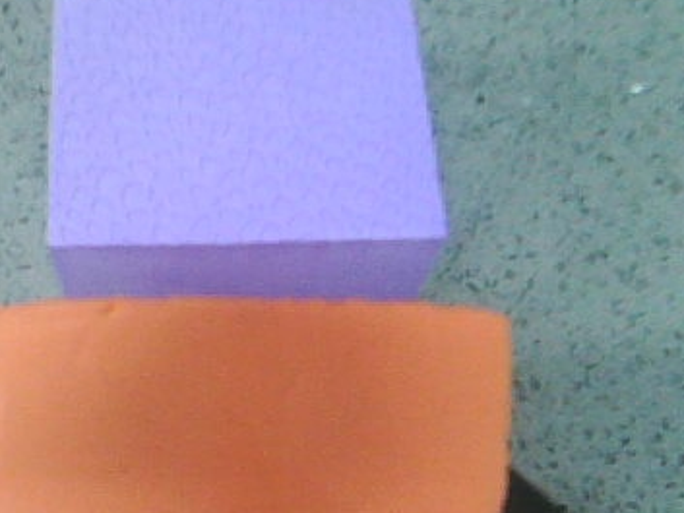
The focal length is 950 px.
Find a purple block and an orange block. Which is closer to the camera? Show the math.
Purple block: pixel (243, 148), depth ≈ 14.7 cm
Orange block: pixel (239, 498), depth ≈ 9.5 cm
Comparison: 9.5 < 14.7
Closer: orange block
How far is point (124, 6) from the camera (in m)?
0.159
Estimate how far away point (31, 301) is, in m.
0.201
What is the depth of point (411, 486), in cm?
9.7
